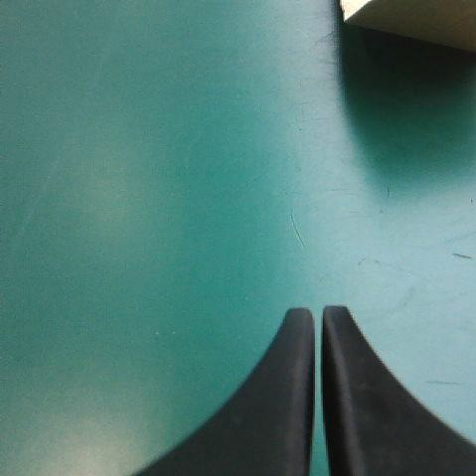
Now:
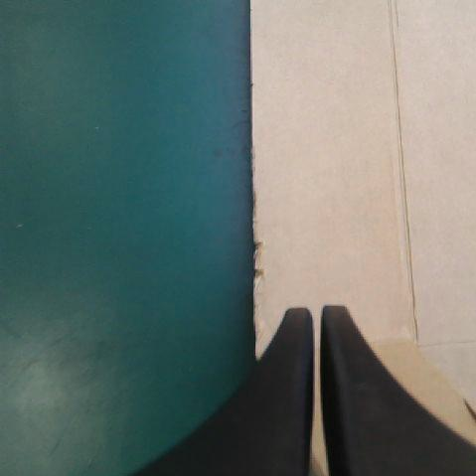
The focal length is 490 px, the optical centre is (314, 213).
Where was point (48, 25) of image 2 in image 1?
out of view
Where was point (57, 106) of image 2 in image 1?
out of view
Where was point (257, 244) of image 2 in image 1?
out of view
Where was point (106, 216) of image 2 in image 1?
out of view
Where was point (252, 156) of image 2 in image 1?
out of view
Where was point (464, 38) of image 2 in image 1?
out of view
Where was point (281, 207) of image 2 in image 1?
out of view
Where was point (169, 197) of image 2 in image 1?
out of view
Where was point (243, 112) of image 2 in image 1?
out of view
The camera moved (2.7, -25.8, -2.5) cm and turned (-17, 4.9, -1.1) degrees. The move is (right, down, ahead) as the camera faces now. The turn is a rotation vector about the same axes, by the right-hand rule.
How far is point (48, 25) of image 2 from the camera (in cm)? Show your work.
Match in image 1: out of view, so can't triangulate
Estimated depth ≈ 31.6 cm
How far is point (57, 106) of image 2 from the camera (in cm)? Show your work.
Match in image 1: out of view, so can't triangulate
Estimated depth ≈ 30.7 cm
